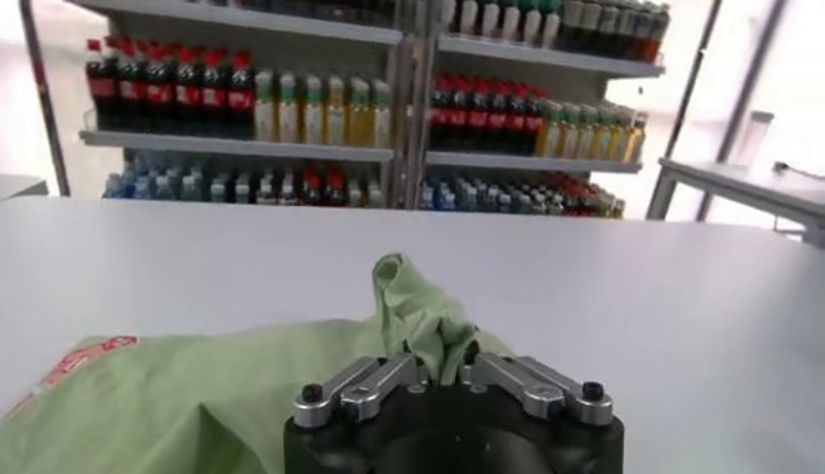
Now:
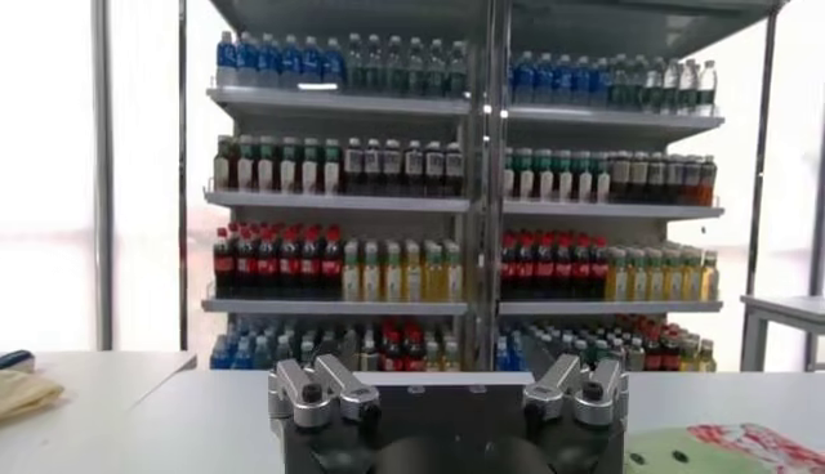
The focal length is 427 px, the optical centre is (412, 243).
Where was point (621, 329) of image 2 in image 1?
[546, 186]
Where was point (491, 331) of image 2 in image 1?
[418, 180]
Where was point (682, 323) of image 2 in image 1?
[602, 184]
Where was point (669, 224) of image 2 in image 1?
[609, 81]
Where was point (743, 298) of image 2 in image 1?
[661, 160]
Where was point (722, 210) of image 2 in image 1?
[663, 69]
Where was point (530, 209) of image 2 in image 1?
[468, 48]
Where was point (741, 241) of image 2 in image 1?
[671, 108]
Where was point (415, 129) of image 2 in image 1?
out of view
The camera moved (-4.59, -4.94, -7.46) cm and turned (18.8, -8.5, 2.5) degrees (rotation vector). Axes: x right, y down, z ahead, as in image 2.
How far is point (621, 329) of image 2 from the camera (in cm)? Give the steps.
In image 1: (546, 186)
Lens distortion: small
With the camera's turn undone = (546, 186) rotated by (-18.8, 8.5, -2.5) degrees = (622, 321)
Disparity in y = 321 - 329 = -8 px, too small to triangulate
Depth by eye ≈ 169.6 cm
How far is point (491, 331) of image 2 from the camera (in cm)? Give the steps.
In image 1: (418, 180)
Lens distortion: small
With the camera's turn undone = (418, 180) rotated by (-18.8, 8.5, -2.5) degrees = (483, 320)
Disparity in y = 320 - 331 = -11 px
Pixels from centre = 320 - 243 = 77 px
Depth = (focal length · move down - pixels from centre · move ahead) / disparity = (427 · (-4.94) - 77 · (-7.46)) / (-11) = (-2109.38 - (-574.42)) / (-11) = -1534.96 / (-11) = 139.5 cm
